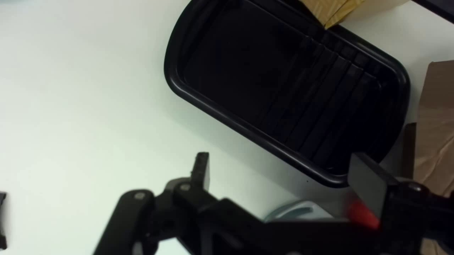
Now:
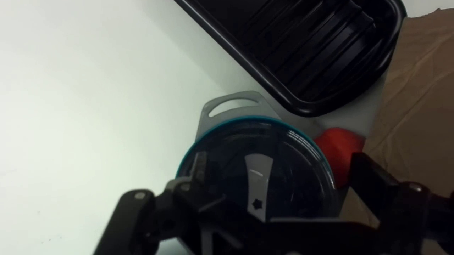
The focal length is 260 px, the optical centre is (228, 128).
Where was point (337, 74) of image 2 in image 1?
[355, 135]
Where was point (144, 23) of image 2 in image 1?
[169, 129]
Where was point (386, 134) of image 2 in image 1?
hidden
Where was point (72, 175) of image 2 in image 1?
out of view
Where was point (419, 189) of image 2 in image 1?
on the gripper
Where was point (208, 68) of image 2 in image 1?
[238, 158]
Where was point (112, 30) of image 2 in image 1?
[142, 143]
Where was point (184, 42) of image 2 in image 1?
[211, 139]
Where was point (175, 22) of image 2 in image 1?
[198, 121]
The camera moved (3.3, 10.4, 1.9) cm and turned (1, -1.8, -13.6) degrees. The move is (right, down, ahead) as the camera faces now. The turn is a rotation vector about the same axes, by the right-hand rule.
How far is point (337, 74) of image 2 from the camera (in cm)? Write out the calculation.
Match in image 1: (355, 135)
Lens distortion: small
Without the rotation = (355, 135) rotated by (-1, 1.8, 13.6) degrees = (360, 171)
Disparity in y = 171 - 74 = 97 px
Pixels from centre = 171 - 128 = 43 px
Depth = (focal length · move down - pixels from centre · move ahead) / disparity = (260 · 10.4 - 43 · 1.9) / 97 = (2704 - 81.7) / 97 = 2622.3 / 97 = 27.0 cm
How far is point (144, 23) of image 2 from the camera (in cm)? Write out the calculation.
Match in image 1: (169, 129)
Lens distortion: small
Without the rotation = (169, 129) rotated by (-1, 1.8, 13.6) degrees = (178, 121)
Disparity in y = 121 - 23 = 98 px
Pixels from centre = 121 - 128 = -7 px
Depth = (focal length · move down - pixels from centre · move ahead) / disparity = (260 · 10.4 - (-7) · 1.9) / 98 = (2704 - (-13.3)) / 98 = 2717.3 / 98 = 27.7 cm
